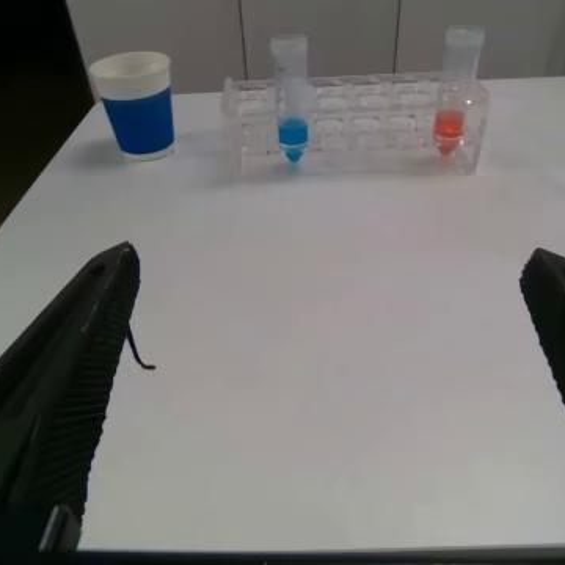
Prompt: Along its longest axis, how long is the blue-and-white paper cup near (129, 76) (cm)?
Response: 10.7

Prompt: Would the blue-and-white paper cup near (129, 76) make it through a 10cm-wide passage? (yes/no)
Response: Yes

